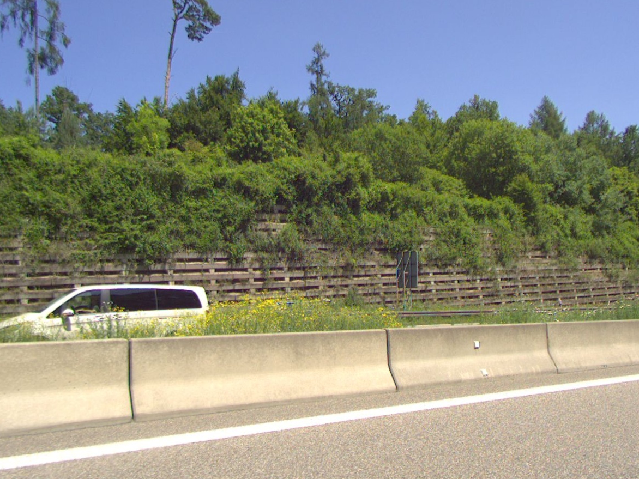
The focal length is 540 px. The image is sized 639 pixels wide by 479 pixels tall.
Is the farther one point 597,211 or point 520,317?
point 597,211

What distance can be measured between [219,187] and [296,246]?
5841mm

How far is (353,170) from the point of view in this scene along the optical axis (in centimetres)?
3678

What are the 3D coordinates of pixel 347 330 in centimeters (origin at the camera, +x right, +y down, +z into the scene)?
(37, 117, 713)

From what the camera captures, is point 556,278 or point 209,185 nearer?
point 209,185

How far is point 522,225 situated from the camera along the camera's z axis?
4646 centimetres

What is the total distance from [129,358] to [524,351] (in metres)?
6.45

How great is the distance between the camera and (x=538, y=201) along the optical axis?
48.9 meters

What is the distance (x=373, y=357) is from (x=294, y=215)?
2723 centimetres

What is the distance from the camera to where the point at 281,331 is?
6.61 m

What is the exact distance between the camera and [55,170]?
26999 mm

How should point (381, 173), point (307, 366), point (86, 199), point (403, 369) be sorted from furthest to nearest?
1. point (381, 173)
2. point (86, 199)
3. point (403, 369)
4. point (307, 366)

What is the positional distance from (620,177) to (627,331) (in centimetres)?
5954

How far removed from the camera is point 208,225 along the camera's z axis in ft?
101

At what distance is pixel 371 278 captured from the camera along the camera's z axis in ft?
120

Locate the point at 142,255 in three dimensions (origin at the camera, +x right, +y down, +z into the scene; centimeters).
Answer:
(-946, 83, 2832)

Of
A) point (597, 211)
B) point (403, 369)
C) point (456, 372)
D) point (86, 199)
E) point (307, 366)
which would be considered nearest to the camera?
point (307, 366)

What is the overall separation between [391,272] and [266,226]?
31.7 ft

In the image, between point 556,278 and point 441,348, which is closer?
point 441,348

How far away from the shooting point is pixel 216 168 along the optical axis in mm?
31952

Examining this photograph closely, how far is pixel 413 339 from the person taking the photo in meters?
7.79

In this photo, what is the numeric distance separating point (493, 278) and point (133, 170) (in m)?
28.1

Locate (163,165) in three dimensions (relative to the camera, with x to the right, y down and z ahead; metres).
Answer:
(-8.72, -3.94, 30.06)
